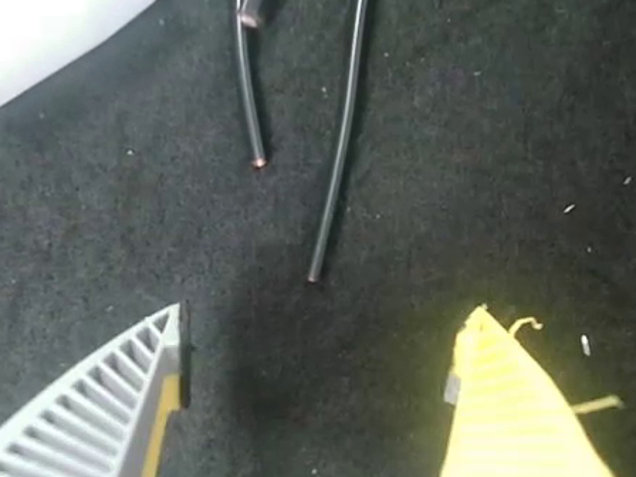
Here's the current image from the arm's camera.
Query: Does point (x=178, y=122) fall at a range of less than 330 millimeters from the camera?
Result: Yep.
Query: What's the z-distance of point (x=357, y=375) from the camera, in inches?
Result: 5.5 inches.
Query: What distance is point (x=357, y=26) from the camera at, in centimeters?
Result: 14.6 centimeters.
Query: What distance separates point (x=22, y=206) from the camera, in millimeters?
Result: 143 millimeters.
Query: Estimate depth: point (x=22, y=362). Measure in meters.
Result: 0.139 meters.
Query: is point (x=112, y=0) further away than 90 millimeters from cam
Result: Yep.
